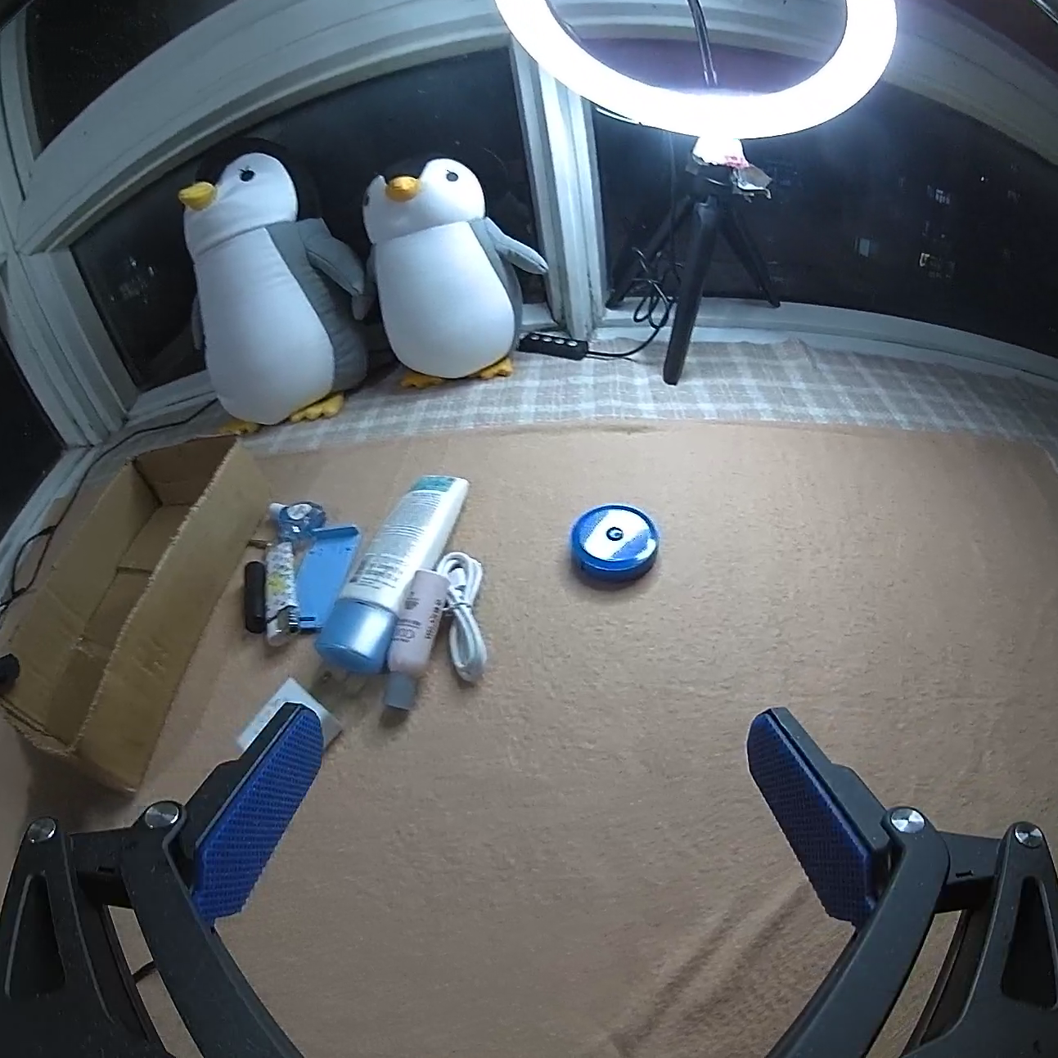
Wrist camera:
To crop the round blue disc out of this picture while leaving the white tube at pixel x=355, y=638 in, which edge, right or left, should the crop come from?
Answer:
Right
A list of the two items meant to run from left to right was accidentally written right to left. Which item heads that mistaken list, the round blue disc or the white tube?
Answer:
The round blue disc
